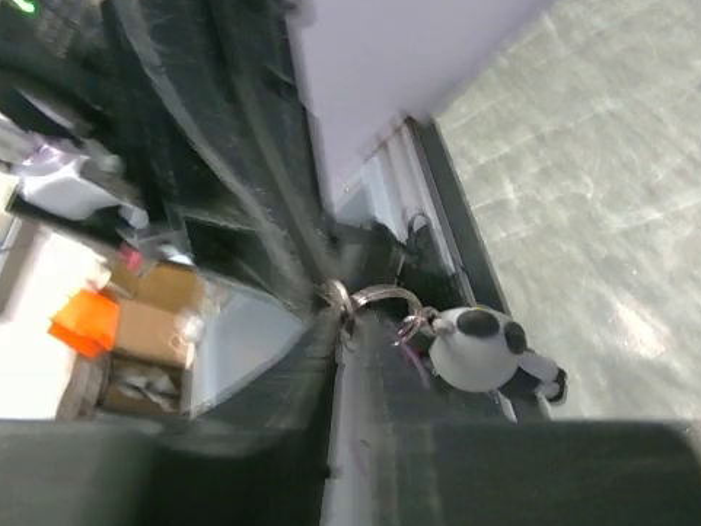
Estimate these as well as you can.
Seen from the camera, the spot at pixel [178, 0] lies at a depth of 18.6 cm.
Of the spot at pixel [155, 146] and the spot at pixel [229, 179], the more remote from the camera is the spot at pixel [155, 146].
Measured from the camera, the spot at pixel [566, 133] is 56.8 cm away.
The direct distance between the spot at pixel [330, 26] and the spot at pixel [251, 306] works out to 47.6 cm.
